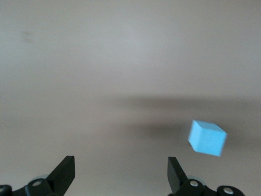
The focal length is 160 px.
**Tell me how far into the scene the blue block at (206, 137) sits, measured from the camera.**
37.7 cm.

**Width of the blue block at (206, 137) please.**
8.7 cm.

